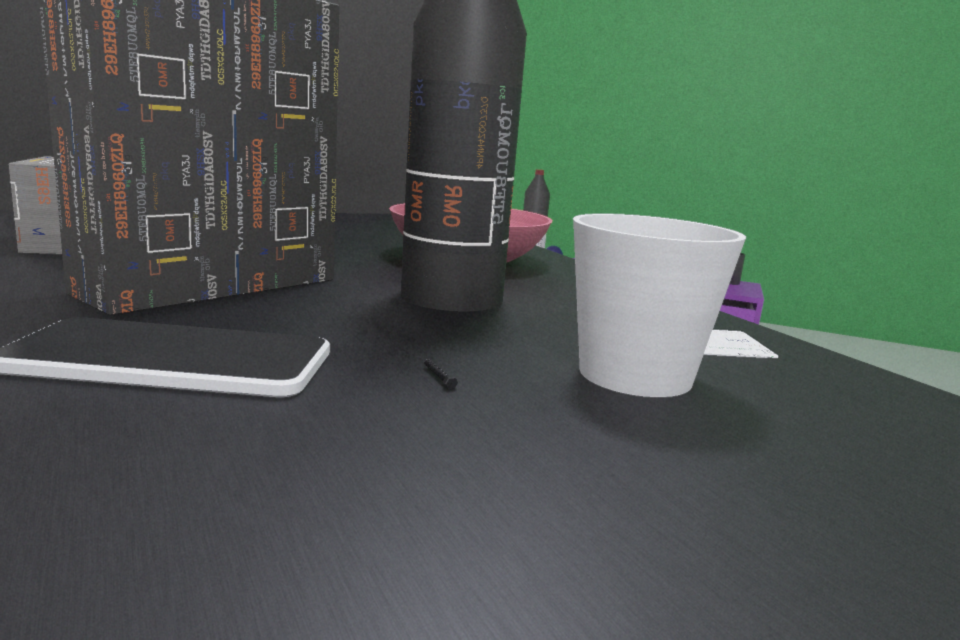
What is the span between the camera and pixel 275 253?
0.488 meters

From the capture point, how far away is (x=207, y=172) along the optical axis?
0.435 metres

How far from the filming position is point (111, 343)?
1.114ft

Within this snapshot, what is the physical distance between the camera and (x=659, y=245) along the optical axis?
0.317 metres

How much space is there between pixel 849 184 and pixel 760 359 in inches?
135.13

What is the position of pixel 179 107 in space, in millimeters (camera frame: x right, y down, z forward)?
(-179, -127, 411)

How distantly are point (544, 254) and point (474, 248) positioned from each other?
0.851 feet

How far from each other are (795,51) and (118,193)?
3.594m

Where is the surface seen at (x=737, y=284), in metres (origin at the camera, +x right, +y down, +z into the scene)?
(0.854, -0.118, 2.292)

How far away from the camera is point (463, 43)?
1.410 ft

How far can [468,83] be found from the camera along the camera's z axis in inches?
17.18

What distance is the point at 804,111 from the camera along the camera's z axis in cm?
335.7

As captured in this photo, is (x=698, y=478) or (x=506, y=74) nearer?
(x=698, y=478)

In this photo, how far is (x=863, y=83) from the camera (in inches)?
127.97

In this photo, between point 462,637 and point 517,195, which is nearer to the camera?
point 462,637

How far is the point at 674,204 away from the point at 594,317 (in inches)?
137.72

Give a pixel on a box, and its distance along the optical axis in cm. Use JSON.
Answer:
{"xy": [192, 146], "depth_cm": 42.3}

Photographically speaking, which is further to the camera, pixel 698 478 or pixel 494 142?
pixel 494 142
